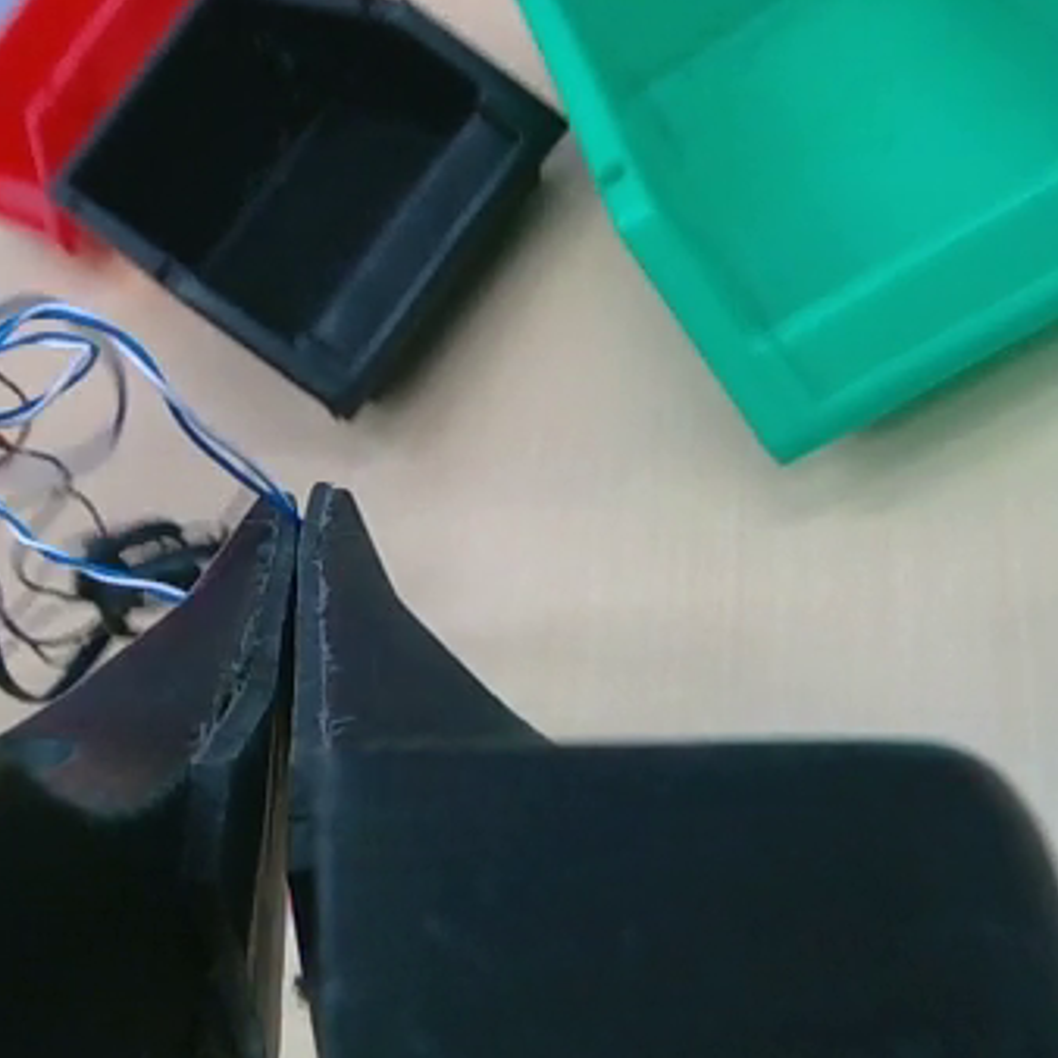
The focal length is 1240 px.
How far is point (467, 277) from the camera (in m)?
0.42
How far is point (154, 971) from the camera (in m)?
0.05
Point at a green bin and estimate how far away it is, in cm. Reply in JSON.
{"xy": [912, 82], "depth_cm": 33.8}
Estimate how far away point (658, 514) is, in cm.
32.4
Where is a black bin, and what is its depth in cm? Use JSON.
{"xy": [314, 167], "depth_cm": 51.2}
